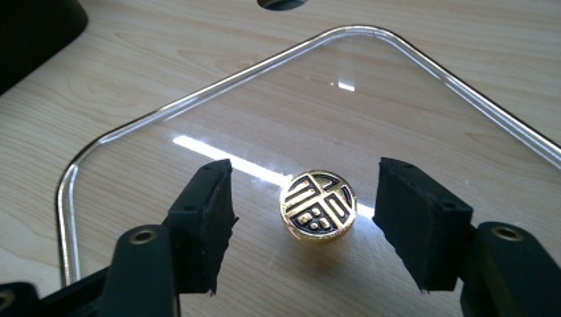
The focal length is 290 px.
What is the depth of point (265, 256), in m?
0.142
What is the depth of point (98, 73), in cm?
23.5
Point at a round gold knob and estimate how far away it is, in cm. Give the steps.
Pixel: (319, 204)
Edge pixels: (281, 205), (356, 205)
Size in the image = 356 - 281 = 75 px
Actual size ≈ 3.2 cm
Distance from the camera = focal length × actual size / size in the image = 290 × 3.2 / 75 = 12.4 cm
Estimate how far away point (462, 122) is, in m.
0.172
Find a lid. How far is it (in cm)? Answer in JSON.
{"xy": [164, 124], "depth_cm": 19.6}
